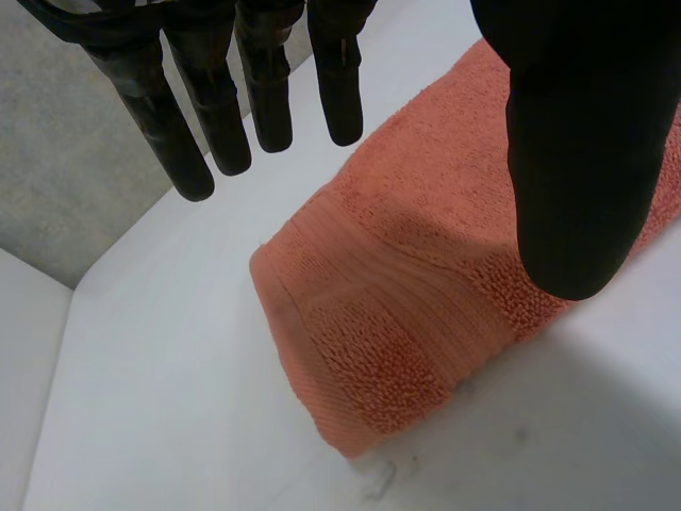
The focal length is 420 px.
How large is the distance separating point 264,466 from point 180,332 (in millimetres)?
158

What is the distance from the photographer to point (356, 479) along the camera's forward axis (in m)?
0.164

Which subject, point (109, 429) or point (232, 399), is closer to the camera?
point (232, 399)

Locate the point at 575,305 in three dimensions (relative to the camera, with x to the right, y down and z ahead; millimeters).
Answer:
(87, 17, 154)

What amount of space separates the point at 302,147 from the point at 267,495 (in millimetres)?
310

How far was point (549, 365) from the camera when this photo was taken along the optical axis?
146mm

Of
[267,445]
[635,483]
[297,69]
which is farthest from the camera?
[297,69]

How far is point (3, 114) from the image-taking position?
1.669ft

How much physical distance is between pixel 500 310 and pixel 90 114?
59.1cm

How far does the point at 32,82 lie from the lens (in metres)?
0.507

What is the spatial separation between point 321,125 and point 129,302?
268 millimetres

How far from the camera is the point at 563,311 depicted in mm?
153

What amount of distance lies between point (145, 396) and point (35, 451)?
15.7 centimetres

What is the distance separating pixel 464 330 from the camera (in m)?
0.152

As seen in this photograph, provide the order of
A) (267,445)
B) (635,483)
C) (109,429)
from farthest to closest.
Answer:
(109,429) > (267,445) > (635,483)

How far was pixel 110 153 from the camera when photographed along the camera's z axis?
0.573 m

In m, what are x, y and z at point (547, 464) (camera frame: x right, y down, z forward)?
(0.064, 0.064, 0.129)

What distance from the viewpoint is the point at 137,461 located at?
0.846 ft

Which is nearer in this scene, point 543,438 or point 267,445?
point 543,438

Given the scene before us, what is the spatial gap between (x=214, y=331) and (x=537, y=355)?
21.3 cm

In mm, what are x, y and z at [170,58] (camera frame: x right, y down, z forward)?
(-227, -268, 552)

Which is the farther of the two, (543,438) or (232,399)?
(232,399)

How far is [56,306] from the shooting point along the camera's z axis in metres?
0.549
